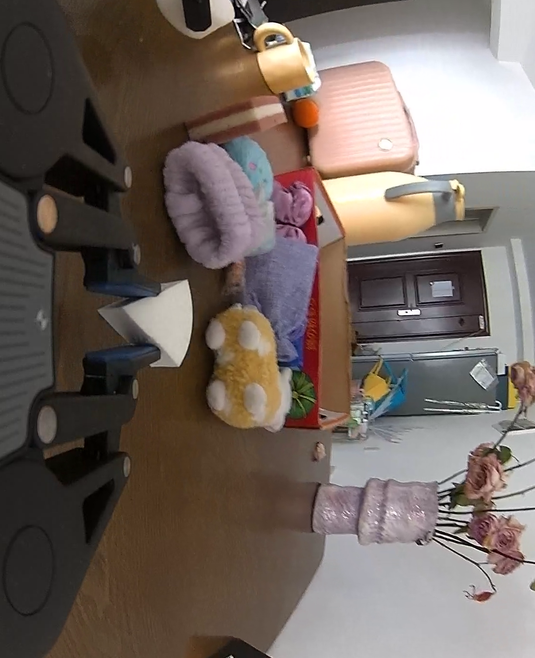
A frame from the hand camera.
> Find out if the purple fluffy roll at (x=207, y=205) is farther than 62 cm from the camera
No
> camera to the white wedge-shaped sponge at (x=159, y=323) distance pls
13.6 cm
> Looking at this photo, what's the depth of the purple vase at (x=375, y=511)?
56.3 cm
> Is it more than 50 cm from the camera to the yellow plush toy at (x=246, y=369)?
No
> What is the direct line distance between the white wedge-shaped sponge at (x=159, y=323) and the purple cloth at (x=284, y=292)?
21.4 cm
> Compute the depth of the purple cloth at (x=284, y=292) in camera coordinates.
34.0 cm
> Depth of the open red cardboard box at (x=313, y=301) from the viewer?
38.9 cm
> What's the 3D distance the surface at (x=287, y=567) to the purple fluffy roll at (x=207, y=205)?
53.2 cm
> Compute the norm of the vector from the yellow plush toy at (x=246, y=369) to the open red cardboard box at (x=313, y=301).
14.3 cm
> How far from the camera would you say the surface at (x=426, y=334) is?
442.0 cm
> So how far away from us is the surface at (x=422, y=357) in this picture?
292.9 cm
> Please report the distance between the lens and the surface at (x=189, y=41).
28.4 cm
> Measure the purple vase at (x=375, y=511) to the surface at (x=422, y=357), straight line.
263.8 cm
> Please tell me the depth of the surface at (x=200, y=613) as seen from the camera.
25.5 cm
